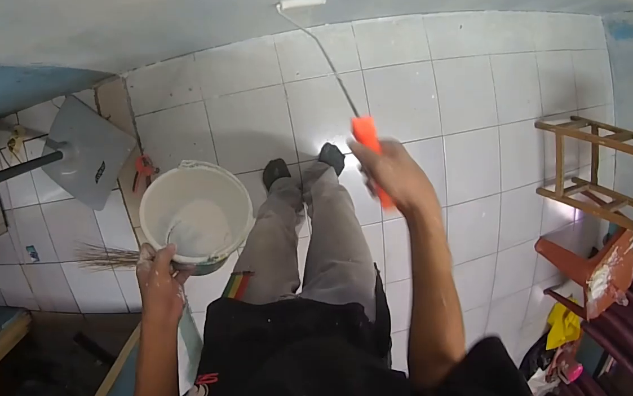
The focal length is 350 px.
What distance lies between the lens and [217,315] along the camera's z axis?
0.499m

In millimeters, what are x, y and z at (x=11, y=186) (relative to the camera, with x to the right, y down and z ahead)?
(-1287, -20, 1059)

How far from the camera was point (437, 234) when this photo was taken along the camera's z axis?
410 mm

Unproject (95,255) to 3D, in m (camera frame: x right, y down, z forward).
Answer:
(-0.894, 0.259, 1.210)

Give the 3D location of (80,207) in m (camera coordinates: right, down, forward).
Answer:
(-0.911, 0.053, 1.131)

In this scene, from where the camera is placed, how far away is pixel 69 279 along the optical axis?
1213 millimetres

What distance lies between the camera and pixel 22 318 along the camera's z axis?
1197mm

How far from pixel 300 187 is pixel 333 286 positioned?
27.17 inches

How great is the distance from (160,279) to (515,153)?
1.403 meters

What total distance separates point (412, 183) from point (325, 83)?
854 mm

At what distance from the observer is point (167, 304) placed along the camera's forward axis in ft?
1.415

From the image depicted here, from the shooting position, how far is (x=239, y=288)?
548 millimetres

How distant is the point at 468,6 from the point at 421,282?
1.108 metres

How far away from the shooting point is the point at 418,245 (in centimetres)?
42.2

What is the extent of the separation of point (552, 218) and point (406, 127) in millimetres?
969

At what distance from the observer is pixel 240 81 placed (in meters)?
1.135

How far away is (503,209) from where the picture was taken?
137.8 cm
